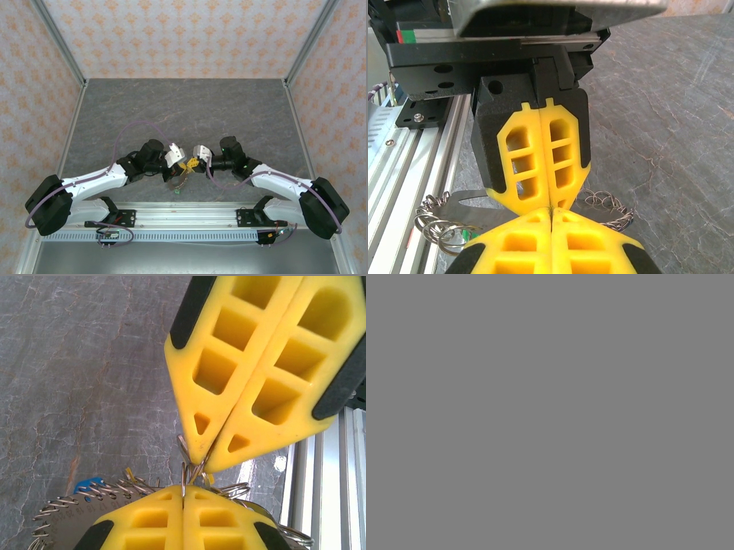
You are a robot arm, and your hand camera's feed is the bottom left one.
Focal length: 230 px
Looking at this photo, what's the depth of the point at (170, 387) (centimeters)?
25.2 centimeters
Can you tell if the point at (111, 350) is closer to the camera than the point at (282, 359)?
No
depth from camera for the point at (71, 376)
(in centimeters)
23.5 centimeters
Depth estimate for the point at (108, 404), please. (in centimeters)
22.9 centimeters
